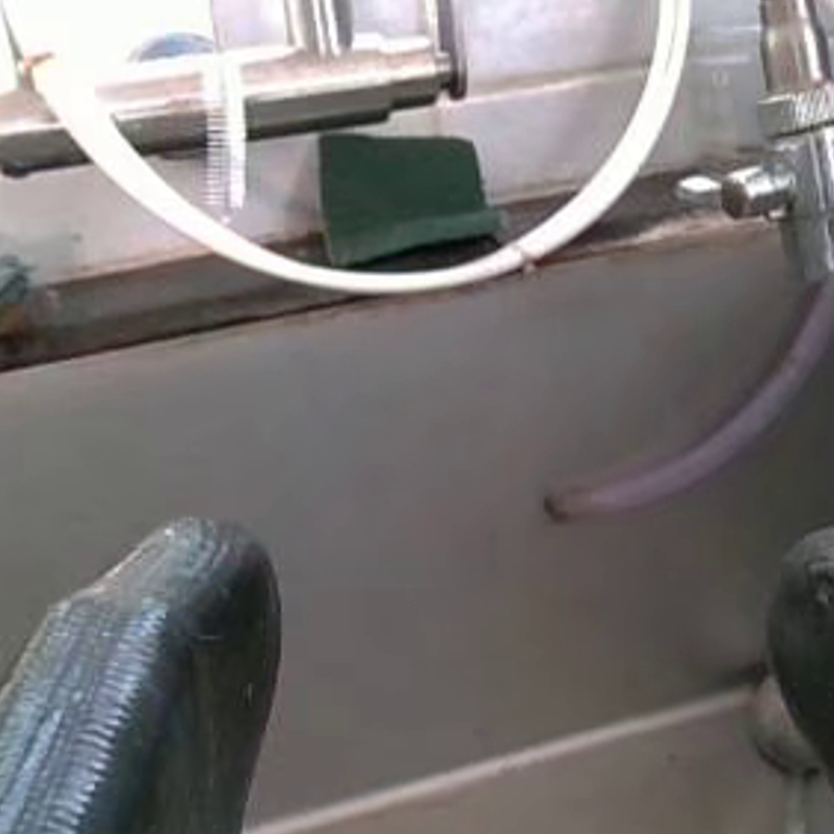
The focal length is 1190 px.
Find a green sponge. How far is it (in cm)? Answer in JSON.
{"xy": [400, 196], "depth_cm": 44.7}
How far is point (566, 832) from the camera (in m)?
0.472
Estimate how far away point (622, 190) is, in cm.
43.0
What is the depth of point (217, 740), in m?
0.080
